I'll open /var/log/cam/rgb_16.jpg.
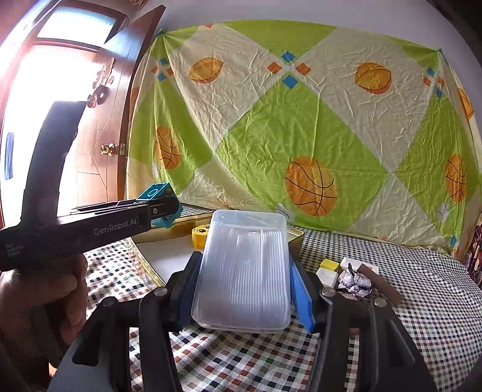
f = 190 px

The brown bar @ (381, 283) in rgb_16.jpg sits 21 cm from the camera.
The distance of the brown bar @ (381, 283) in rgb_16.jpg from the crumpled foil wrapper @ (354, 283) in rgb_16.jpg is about 5 cm.
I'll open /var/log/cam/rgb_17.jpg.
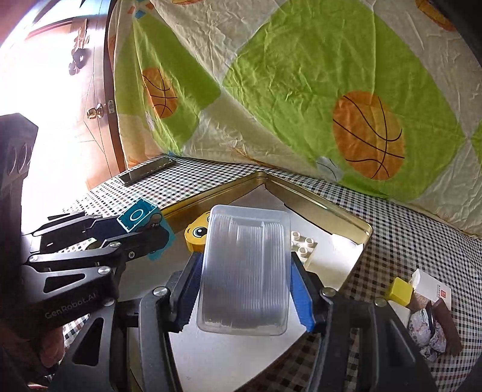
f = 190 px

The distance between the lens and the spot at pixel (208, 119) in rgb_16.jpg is 55 cm.
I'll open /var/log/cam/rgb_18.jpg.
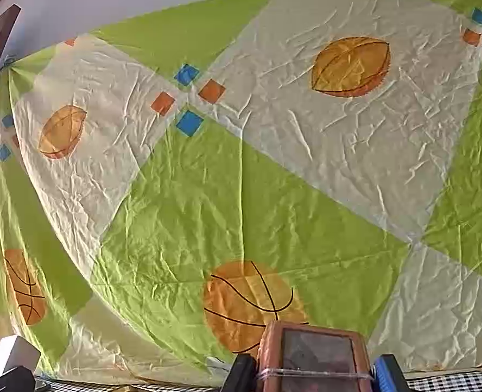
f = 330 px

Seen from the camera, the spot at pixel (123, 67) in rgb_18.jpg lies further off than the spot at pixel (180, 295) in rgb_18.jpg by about 12 cm.
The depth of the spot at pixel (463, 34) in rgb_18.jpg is 47 cm.
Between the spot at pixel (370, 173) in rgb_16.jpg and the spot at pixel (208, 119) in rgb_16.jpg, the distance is 52 cm.
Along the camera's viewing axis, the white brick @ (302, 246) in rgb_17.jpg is 17 cm out.
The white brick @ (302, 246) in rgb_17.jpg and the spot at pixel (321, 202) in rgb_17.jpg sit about 9 cm from each other.
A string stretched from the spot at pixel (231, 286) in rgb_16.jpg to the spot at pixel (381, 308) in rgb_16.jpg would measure 8 cm.
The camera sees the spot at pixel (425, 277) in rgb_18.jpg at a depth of 40 cm.
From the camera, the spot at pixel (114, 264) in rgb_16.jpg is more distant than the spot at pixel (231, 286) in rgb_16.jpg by 14 cm.
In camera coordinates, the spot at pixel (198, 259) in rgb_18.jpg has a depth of 49 cm.
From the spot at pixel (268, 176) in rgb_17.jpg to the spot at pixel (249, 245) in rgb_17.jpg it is 20 cm.
